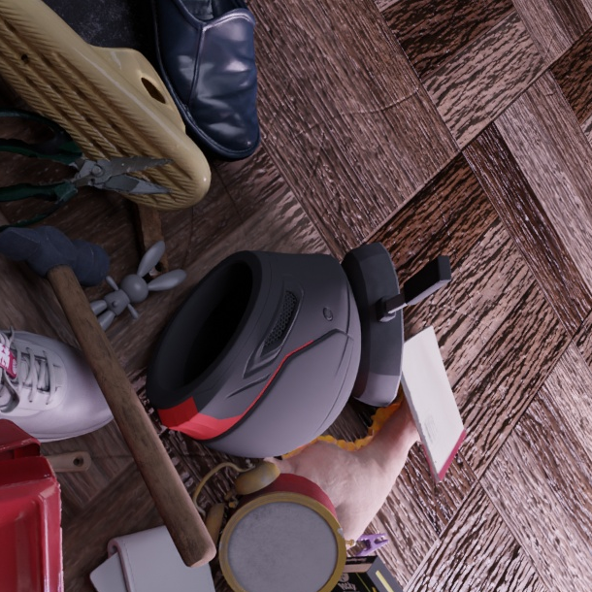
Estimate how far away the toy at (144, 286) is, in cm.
85.1
